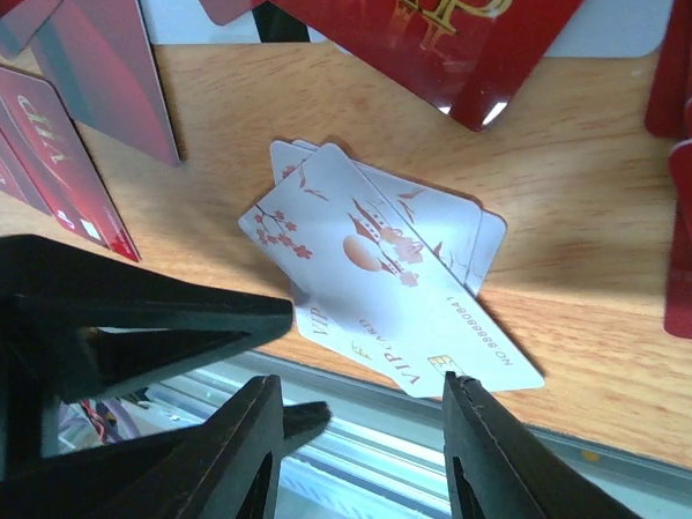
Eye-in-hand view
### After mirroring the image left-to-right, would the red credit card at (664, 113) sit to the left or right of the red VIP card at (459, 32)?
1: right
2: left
2

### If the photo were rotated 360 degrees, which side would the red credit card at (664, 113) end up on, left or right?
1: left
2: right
2

